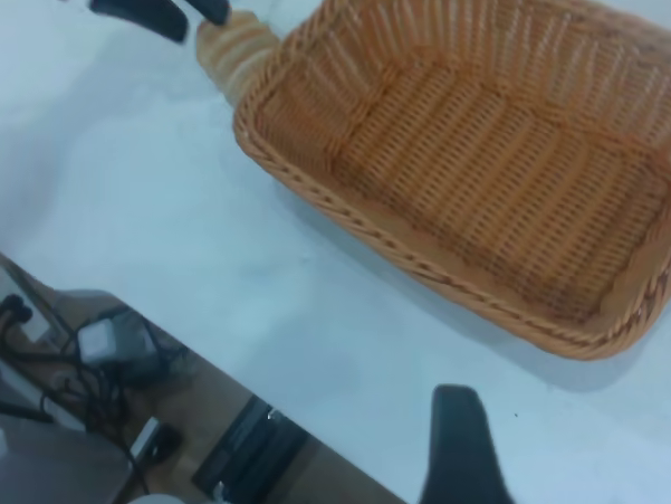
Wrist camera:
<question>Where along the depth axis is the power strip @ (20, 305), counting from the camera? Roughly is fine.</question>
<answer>Roughly 1659 millimetres</answer>
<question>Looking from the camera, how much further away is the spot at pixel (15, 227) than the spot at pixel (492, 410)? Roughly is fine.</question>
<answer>Roughly 149 millimetres</answer>
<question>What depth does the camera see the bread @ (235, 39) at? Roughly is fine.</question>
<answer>Roughly 540 millimetres</answer>
